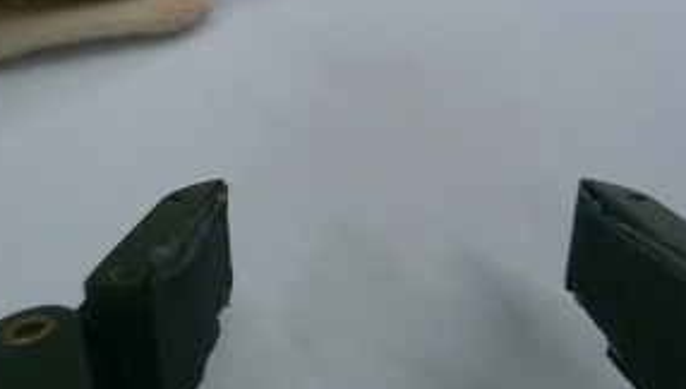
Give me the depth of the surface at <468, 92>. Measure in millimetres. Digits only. 149
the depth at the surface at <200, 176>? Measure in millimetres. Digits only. 137
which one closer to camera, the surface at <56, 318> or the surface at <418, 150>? surface at <56, 318>
